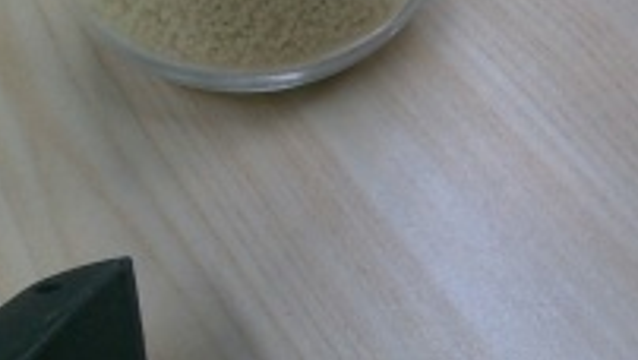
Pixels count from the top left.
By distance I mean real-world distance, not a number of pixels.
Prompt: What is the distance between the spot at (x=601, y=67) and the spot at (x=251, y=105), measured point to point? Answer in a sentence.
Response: The spot at (x=251, y=105) lies at a distance from the spot at (x=601, y=67) of about 6.1 centimeters.

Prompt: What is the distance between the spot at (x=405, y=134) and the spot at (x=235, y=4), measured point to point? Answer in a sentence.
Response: The spot at (x=235, y=4) lies at a distance from the spot at (x=405, y=134) of about 3.4 centimeters.

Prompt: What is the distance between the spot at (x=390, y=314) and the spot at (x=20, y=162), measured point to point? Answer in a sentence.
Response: The spot at (x=20, y=162) lies at a distance from the spot at (x=390, y=314) of about 6.5 centimeters.

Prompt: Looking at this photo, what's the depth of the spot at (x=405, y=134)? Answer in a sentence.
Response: The distance from the camera to the spot at (x=405, y=134) comes out to 11.4 centimeters.

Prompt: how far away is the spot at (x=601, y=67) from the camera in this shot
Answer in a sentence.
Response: Along the camera's viewing axis, the spot at (x=601, y=67) is 11.7 centimeters out.

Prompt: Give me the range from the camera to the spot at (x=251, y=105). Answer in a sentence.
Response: The distance from the camera to the spot at (x=251, y=105) comes out to 12.0 centimeters.

